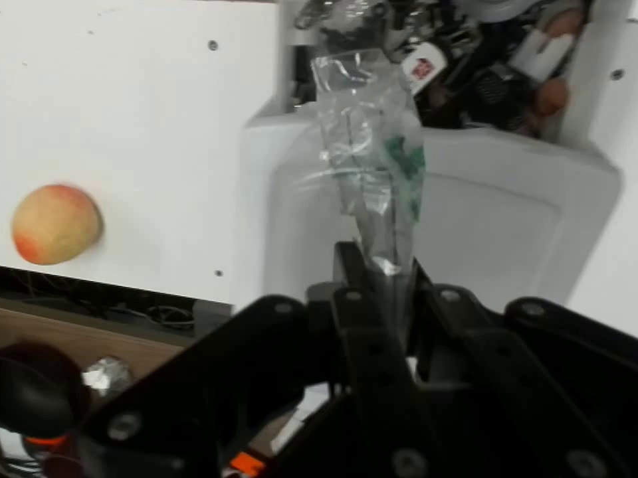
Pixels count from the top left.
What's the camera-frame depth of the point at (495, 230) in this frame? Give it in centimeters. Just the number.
24.2
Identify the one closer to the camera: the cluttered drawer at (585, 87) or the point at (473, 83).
point at (473, 83)
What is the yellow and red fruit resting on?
The fruit is resting on a flat white surface.
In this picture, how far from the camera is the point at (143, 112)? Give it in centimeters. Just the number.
42.1
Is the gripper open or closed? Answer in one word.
Closed
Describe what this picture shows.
A black robotic gripper holds a crumpled clear plastic wrapper over a white container, with a yellow-red fruit on a white surface to the left and assorted clutter at the top and bottom.
